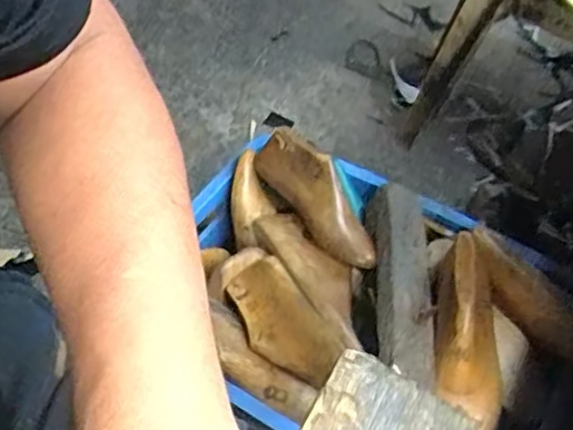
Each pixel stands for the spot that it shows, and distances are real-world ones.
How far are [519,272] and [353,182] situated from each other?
24.4cm

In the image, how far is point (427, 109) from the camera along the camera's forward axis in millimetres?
1248

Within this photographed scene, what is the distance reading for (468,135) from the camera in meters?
1.297

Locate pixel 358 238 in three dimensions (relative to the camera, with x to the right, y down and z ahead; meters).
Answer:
(0.088, 0.029, 0.807)

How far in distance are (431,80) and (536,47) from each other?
35.6 centimetres

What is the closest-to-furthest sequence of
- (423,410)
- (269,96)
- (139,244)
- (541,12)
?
(139,244) → (423,410) → (541,12) → (269,96)

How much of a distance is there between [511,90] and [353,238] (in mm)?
749

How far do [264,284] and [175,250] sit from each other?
476 mm

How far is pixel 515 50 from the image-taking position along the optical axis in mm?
1460

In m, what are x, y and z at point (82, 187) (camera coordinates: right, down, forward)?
(-0.090, -0.012, 0.304)

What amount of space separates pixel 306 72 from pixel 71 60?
3.738 feet

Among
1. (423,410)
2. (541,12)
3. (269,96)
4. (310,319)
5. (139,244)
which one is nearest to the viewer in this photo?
(139,244)

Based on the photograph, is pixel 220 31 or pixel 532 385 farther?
pixel 220 31

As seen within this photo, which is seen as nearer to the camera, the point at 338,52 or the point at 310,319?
the point at 310,319

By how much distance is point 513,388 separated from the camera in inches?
29.55

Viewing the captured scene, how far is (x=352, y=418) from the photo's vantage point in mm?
373

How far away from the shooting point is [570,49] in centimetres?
138.0

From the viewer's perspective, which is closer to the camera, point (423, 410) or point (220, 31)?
point (423, 410)

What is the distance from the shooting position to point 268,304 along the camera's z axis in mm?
747

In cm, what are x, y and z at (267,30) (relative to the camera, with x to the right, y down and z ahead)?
(-4.1, -41.2, 150.0)

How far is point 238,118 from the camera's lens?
1339 millimetres

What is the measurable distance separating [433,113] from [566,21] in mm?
340

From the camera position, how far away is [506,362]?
0.759 meters
